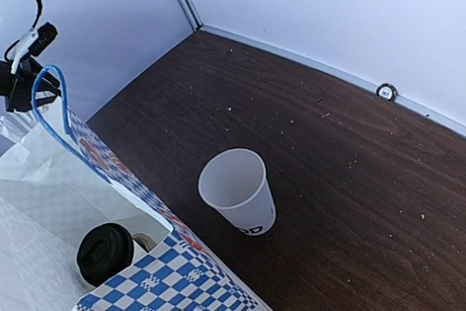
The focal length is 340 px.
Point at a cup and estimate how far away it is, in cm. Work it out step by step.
Position in the image: (232, 180)
Endpoints: (210, 161), (276, 215)
Span in the image = sqrt((276 - 210)^2 + (215 - 161)^2) = 85 px
True span: about 11.8 cm
Depth = focal length * true span / span in the image = 340 * 11.8 / 85 = 47.2 cm
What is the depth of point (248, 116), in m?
0.629
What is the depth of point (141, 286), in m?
0.205
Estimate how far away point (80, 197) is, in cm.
42.9
